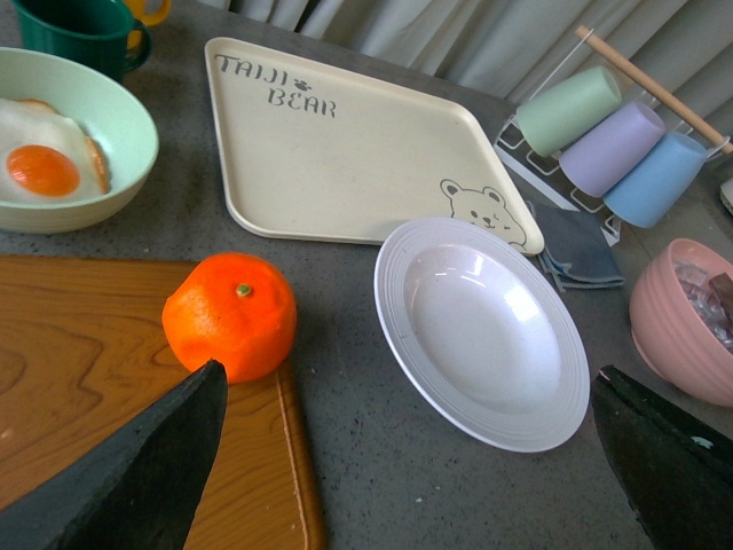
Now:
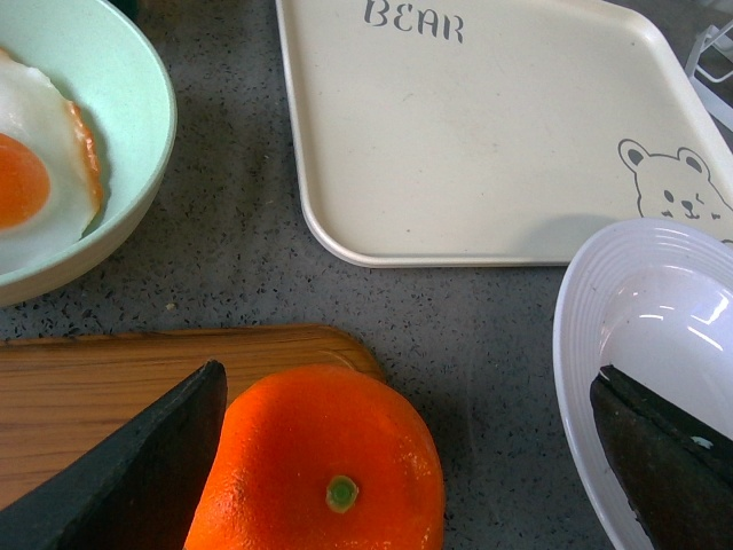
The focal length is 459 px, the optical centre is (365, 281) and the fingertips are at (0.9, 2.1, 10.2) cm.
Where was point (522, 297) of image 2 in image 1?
[368, 263]
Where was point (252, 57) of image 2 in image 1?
[194, 120]
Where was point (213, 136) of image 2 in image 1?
[170, 163]
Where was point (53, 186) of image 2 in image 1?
[81, 178]
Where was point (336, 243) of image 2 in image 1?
[247, 221]
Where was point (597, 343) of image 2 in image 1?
[408, 283]
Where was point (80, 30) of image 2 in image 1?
[99, 99]
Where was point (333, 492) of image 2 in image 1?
[240, 288]
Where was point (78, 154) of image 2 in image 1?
[93, 164]
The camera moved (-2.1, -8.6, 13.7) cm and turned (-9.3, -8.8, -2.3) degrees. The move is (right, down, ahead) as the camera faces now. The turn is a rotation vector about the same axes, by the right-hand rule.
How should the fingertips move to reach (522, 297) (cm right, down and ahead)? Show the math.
Match in image 1: (368, 263)
Lens distortion: small
Without the rotation = (368, 263) rotated by (9.3, 8.8, 2.3) degrees = (442, 188)
Parallax in y = 188 - 297 = -109 px
Pixels from centre = 188 - 281 = -93 px
Depth = (focal length × move down - pixels from centre × move ahead) / parallax = (459 × (-8.6) - (-93) × 13.7) / (-109) = (-3947.4 - (-1274.1)) / (-109) = -2673.3 / (-109) = 24.5 cm
Right of the camera = (x - centre x) × depth / focal length = (522 - 365) × 24.5 / 459 = 8.4 cm
Down from the camera = (y - centre y) × depth / focal length = (297 - 281) × 24.5 / 459 = 0.9 cm
From the fingertips = (right, down, depth) - fingertips = (8.4, 0.9, 24.5) - (0.9, 2.1, 10.2) = (7.5, -1.2, 14.3) cm
Would closing now pinch that exact spot? no
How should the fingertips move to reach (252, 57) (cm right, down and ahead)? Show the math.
Match in image 1: (194, 120)
Lens distortion: small
Without the rotation = (194, 120) rotated by (9.3, 8.8, 2.3) degrees = (269, 34)
Parallax in y = 34 - 57 = -23 px
Pixels from centre = 34 - 281 = -247 px
Depth = (focal length × move down - pixels from centre × move ahead) / parallax = (459 × (-8.6) - (-247) × 13.7) / (-23) = (-3947.4 - (-3383.9)) / (-23) = -563.5 / (-23) = 24.5 cm
Right of the camera = (x - centre x) × depth / focal length = (252 - 365) × 24.5 / 459 = -6.0 cm
Down from the camera = (y - centre y) × depth / focal length = (57 - 281) × 24.5 / 459 = -12.0 cm
From the fingertips = (right, down, depth) - fingertips = (-6.0, -12.0, 24.5) - (0.9, 2.1, 10.2) = (-6.9, -14.1, 14.3) cm
Would closing now pinch that exact spot? no
